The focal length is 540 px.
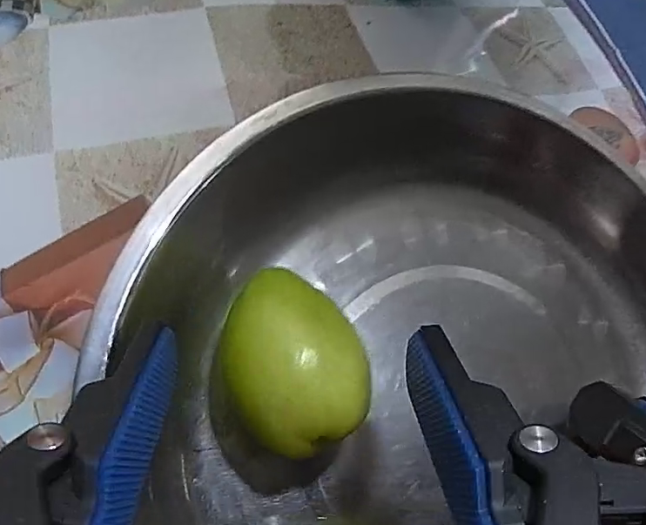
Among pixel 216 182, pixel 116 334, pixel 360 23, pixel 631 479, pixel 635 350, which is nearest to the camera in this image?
pixel 631 479

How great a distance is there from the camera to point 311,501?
0.151 meters

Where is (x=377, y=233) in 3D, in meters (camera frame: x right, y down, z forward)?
(0.019, -0.010, 0.187)

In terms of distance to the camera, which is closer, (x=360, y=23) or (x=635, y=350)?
(x=635, y=350)

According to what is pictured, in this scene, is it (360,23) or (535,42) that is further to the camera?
(535,42)

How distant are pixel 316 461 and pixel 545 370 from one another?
0.093 meters

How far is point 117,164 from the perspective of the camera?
17.1cm

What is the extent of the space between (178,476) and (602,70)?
0.288 metres

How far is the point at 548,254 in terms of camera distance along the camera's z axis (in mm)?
204

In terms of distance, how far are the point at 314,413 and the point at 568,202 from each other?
138 mm

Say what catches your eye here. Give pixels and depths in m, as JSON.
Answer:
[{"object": "round stainless-steel bowl", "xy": [509, 205], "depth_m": 0.203}, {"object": "green oval fruit", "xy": [295, 360], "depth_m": 0.132}]

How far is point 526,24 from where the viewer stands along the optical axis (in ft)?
0.850

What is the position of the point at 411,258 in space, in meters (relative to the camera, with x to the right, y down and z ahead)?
(0.031, -0.001, 0.188)

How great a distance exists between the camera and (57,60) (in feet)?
0.582

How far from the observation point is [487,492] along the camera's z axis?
73mm

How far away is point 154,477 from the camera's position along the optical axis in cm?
13.1

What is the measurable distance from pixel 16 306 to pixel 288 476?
0.322 feet

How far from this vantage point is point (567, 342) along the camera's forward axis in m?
0.194
